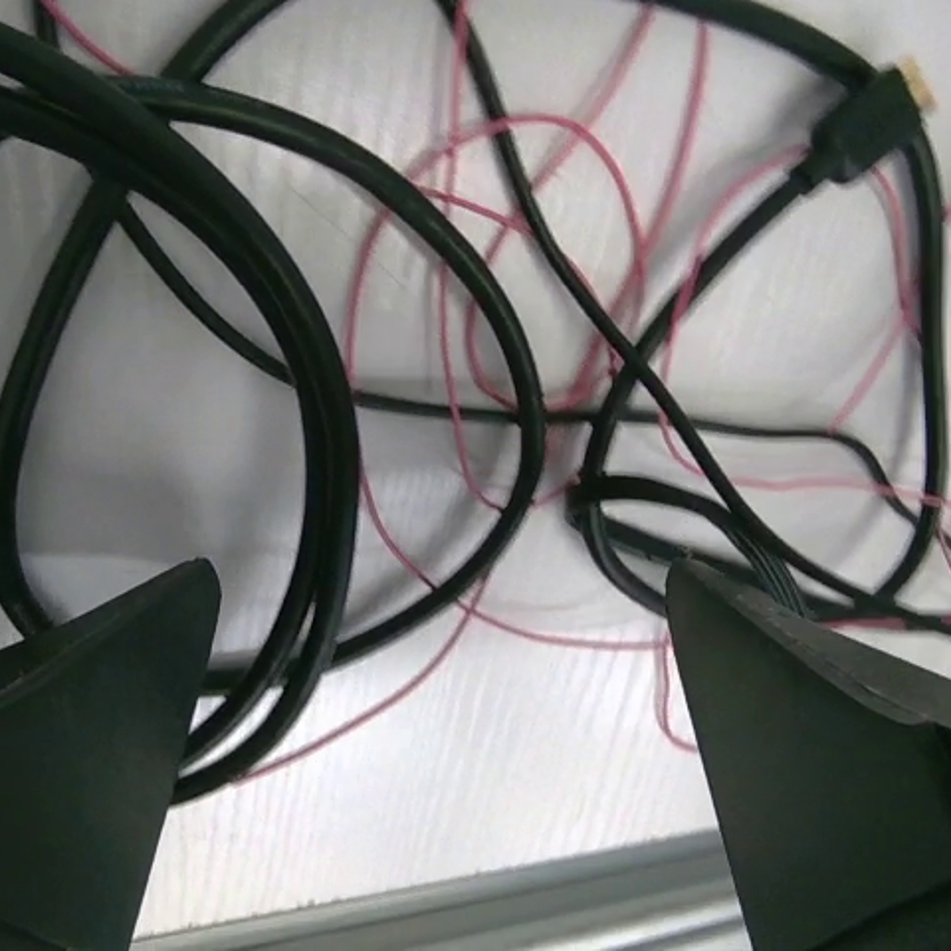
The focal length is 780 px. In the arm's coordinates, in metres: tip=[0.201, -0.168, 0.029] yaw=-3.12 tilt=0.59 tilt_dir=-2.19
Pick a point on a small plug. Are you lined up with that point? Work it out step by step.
Small plug: pixel (868, 123)
Spot straight below the gripper: (403, 531)
Error right in the image ≈ 0.095 m
Error up in the image ≈ 0.079 m
Image right, in the arm's axes = (cos(yaw), sin(yaw)) = (cos(-3.12), sin(-3.12)) = (-1.000, -0.022)
Image up, in the arm's axes = (-sin(yaw), cos(yaw)) = (0.022, -1.000)
Move = error right * image right + error up * image up = 0.095 * (-1.000, -0.022) + 0.079 * (0.022, -1.000) = (-0.093, -0.081) m
Target = tip + move = (0.201, -0.168) + (-0.093, -0.081) = (0.108, -0.249) m
Length of the move = sqrt((-0.093)^2 + (-0.081)^2) = 0.123 m
Lined up (within 0.02 m)? 0.123 >= 0.02, so no
